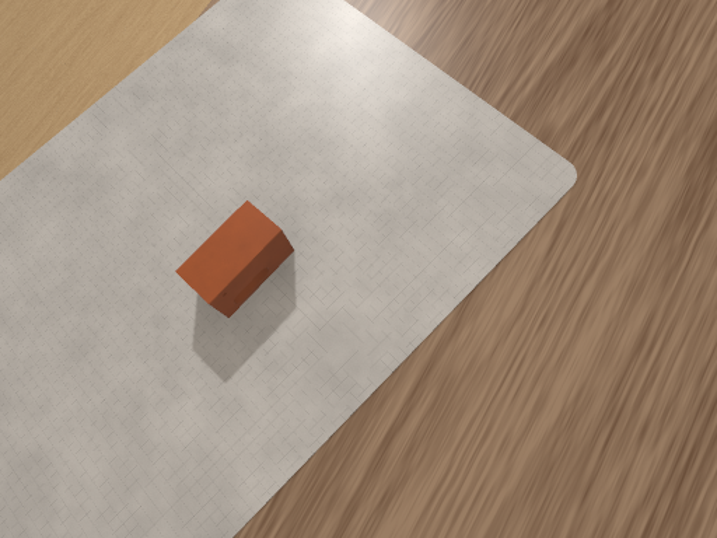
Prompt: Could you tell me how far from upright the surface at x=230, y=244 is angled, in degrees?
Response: 90 degrees

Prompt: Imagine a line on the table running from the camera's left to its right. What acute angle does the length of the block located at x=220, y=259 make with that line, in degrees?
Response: 48 degrees

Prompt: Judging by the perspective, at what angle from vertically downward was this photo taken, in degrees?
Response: 20 degrees

